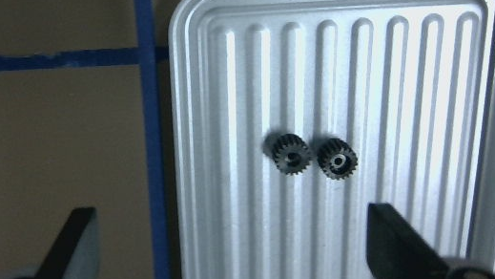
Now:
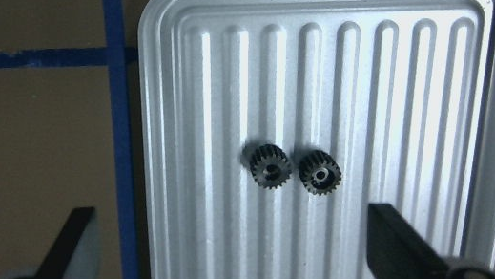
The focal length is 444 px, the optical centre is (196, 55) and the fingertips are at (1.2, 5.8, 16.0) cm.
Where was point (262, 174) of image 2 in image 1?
[283, 161]
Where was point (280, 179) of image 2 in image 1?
[301, 165]
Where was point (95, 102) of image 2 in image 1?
[128, 99]
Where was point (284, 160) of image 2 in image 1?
[304, 147]
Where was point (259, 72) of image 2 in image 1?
[280, 66]
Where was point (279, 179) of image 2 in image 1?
[300, 165]
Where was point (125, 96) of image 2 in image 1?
[155, 92]
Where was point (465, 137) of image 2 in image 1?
[472, 123]
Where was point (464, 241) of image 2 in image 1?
[472, 221]
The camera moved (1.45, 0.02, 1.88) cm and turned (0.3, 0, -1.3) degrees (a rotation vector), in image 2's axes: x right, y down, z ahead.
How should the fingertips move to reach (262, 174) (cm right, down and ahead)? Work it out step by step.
In image 1: (283, 161)
Lens distortion: small
Without the rotation = (283, 161) rotated by (-0.3, 0, 1.3) degrees = (281, 165)
Parallax in x = 281 - 262 = 19 px
Pixels from centre = 281 - 196 = 85 px
Depth = (focal length * move right - pixels from centre * move ahead) / parallax = (444 * 1.45 - 85 * 1.88) / 19 = (643.8 - 159.8) / 19 = 484 / 19 = 25.5 cm
Right of the camera = (x - centre x) * depth / focal length = (262 - 196) * 25.5 / 444 = 3.8 cm
Down from the camera = (y - centre y) * depth / focal length = (174 - 55) * 25.5 / 444 = 6.8 cm
Offset = (right, down, depth) - fingertips = (3.8, 6.8, 25.5) - (1.2, 5.8, 16.0) = (2.6, 1.0, 9.5) cm
Between the fingers? no
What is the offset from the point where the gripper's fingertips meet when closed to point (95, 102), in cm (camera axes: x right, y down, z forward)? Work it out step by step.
In image 1: (128, 99)
Lens distortion: small
Without the rotation = (128, 99) rotated by (-0.3, 0, 1.3) degrees = (127, 100)
Parallax in x = 127 - 95 = 32 px
Pixels from centre = 127 - 196 = -69 px
Depth = (focal length * move right - pixels from centre * move ahead) / parallax = (444 * 1.45 - (-69) * 1.88) / 32 = (643.8 - (-129.72)) / 32 = 773.52 / 32 = 24.2 cm
Right of the camera = (x - centre x) * depth / focal length = (95 - 196) * 24.2 / 444 = -5.5 cm
Down from the camera = (y - centre y) * depth / focal length = (102 - 55) * 24.2 / 444 = 2.6 cm
Offset = (right, down, depth) - fingertips = (-5.5, 2.6, 24.2) - (1.2, 5.8, 16.0) = (-6.7, -3.2, 8.2) cm
Between the fingers? no
